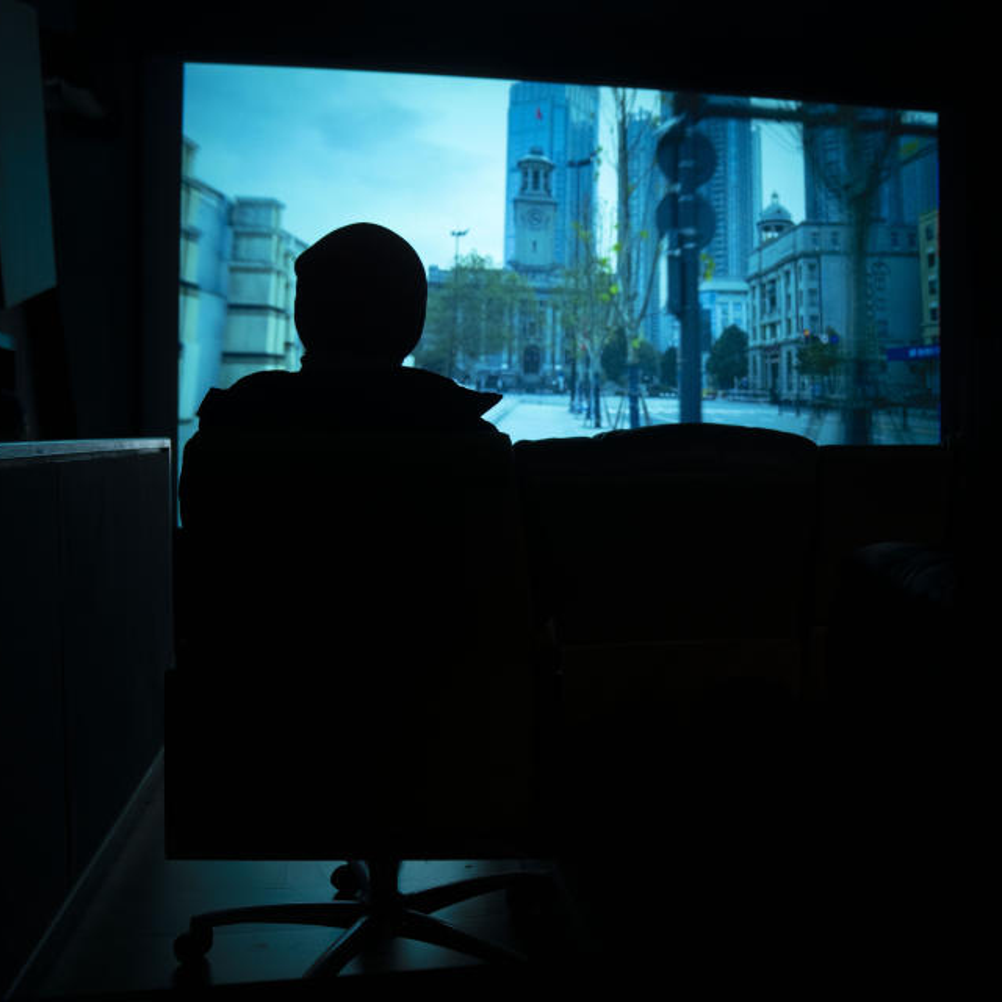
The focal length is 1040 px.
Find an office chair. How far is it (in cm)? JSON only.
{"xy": [353, 677], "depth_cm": 162.7}
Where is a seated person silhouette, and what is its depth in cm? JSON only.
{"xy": [335, 464], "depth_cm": 155.8}
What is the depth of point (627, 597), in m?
2.083
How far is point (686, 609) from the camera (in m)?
2.106
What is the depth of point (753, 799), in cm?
213.8
